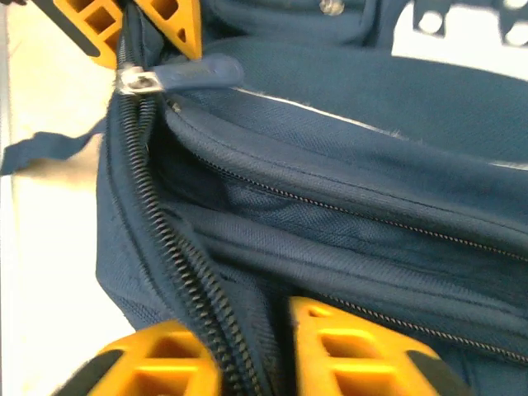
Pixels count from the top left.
the zipper at 237,379 sideways correction (metres) = left by 0.006
